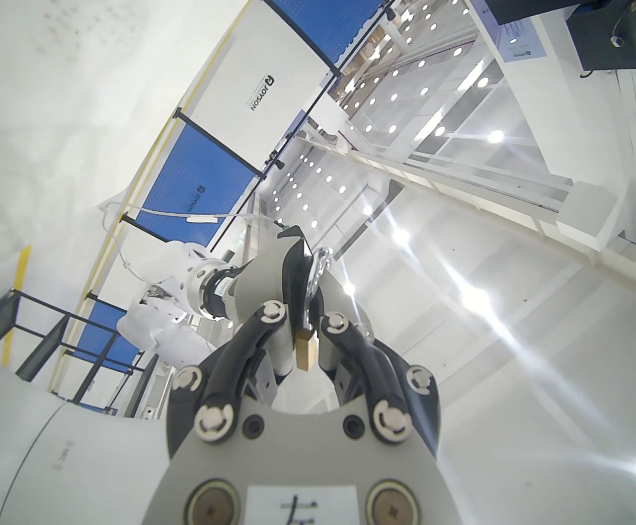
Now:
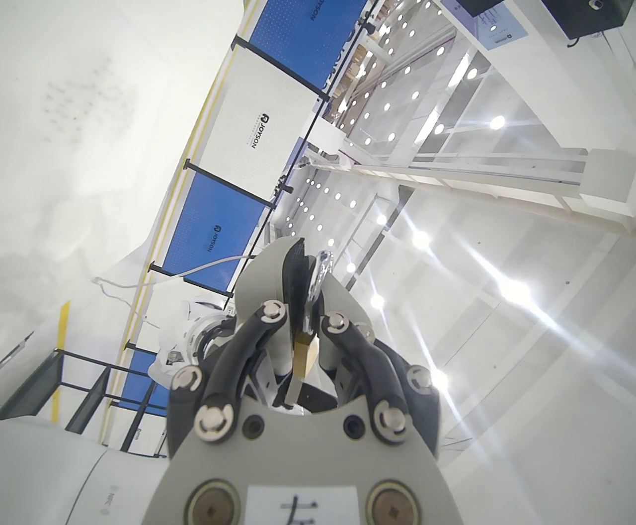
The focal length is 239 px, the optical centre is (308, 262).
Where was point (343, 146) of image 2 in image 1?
[343, 128]
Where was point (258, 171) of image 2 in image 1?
[253, 136]
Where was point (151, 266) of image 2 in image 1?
[123, 217]
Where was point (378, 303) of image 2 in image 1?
[350, 290]
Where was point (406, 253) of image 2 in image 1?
[385, 248]
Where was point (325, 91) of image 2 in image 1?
[337, 66]
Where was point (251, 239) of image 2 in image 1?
[235, 207]
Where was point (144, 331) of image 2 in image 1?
[108, 284]
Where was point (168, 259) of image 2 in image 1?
[143, 212]
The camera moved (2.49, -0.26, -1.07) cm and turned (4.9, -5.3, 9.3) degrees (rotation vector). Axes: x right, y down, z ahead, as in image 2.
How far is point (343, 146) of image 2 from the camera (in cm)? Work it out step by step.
In image 1: (343, 128)
Lens distortion: small
With the camera's turn undone = (343, 128) rotated by (-4.9, 5.3, -9.3) degrees = (344, 147)
Shift in x = 344 - 343 = 1 px, too small to triangulate
Depth ≈ 576.6 cm
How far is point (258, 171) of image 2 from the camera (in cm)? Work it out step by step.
In image 1: (253, 136)
Lens distortion: small
With the camera's turn undone = (253, 136) rotated by (-4.9, 5.3, -9.3) degrees = (261, 171)
Shift in x = 261 - 258 = 3 px, too small to triangulate
Depth ≈ 292.9 cm
